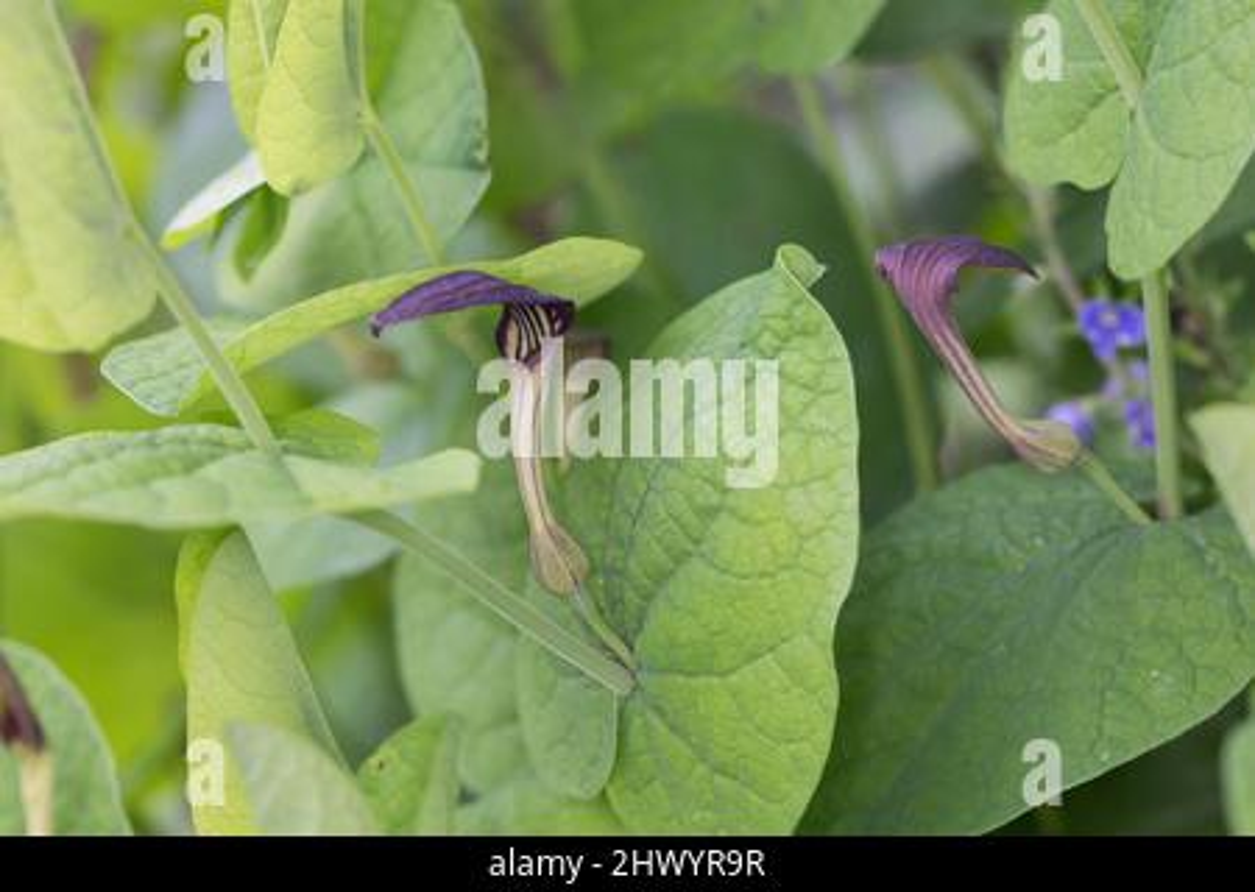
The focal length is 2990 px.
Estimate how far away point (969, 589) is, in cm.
35.3
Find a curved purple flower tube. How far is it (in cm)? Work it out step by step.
Position in the image: (944, 335)
Edge pixels: (916, 241), (1050, 469)
Size in pixels = sqrt((1050 - 916)**2 + (469 - 241)**2) = 264 px
True size ~ 2.9 cm
Distance from the camera = focal length * true size / size in pixels = 2990 * 2.9 / 264 = 32.8 cm
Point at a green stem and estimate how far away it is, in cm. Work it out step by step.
Position in the image: (877, 288)
Edge pixels: (807, 79), (935, 486)
Size in pixels = sqrt((935 - 807)**2 + (486 - 79)**2) = 427 px
True size ~ 6.5 cm
Distance from the camera = focal length * true size / size in pixels = 2990 * 6.5 / 427 = 45.5 cm
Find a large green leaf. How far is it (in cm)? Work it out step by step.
Position in the image: (734, 578)
Edge pixels: (701, 829), (785, 249)
Size in pixels = sqrt((785 - 701)**2 + (829 - 249)**2) = 586 px
True size ~ 6.5 cm
Distance from the camera = focal length * true size / size in pixels = 2990 * 6.5 / 586 = 33.2 cm
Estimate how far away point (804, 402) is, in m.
0.319
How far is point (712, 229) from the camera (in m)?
0.514
